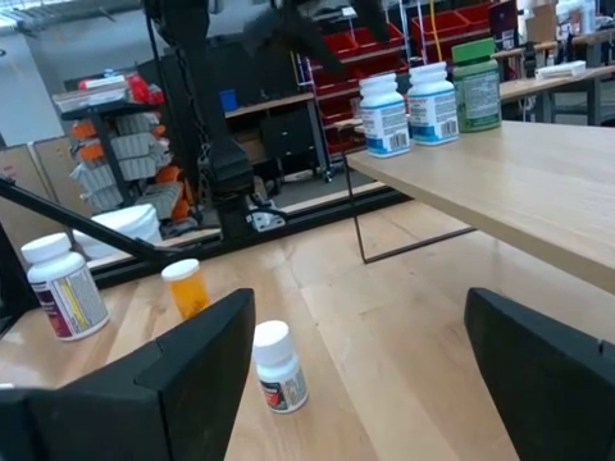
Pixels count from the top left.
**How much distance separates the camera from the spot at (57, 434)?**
3.9 centimetres

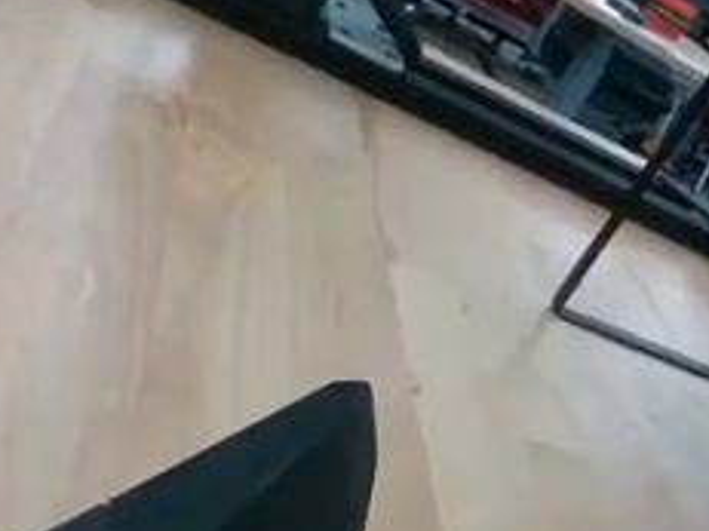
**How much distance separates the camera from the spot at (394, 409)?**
35.0 centimetres

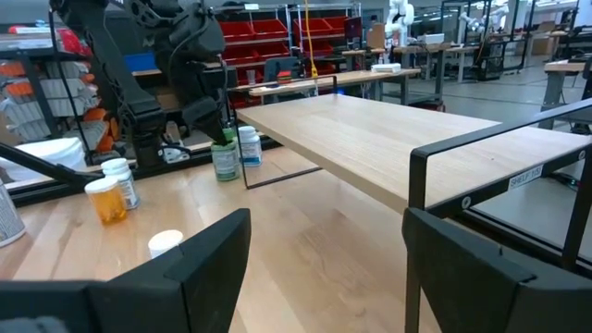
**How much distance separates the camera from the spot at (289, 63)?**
334.3 centimetres

